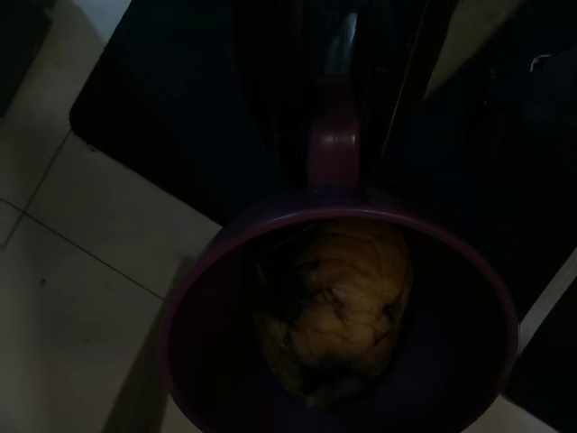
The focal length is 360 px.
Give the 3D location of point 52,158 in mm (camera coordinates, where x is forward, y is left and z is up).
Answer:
(587, 391, 106)

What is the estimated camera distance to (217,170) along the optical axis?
0.589 metres

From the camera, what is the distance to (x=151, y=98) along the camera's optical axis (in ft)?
1.898

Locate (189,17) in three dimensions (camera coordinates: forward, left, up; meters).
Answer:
(0.570, 0.159, 0.329)

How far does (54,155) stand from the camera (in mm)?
586

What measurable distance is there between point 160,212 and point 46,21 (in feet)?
1.125

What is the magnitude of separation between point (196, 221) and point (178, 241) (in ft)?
0.151

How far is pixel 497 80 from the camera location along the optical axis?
23.24 inches

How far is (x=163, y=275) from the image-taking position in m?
0.608

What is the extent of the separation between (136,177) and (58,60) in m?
0.223

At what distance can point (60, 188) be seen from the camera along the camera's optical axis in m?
0.592

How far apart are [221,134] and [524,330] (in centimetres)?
64.8

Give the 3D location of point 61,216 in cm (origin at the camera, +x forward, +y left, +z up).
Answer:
(59.7, 38.2, 0.9)

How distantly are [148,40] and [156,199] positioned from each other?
257 mm

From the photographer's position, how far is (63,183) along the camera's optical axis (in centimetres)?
59.1

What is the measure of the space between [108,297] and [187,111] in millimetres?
344

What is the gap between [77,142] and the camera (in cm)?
58.4

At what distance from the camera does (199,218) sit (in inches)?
23.45
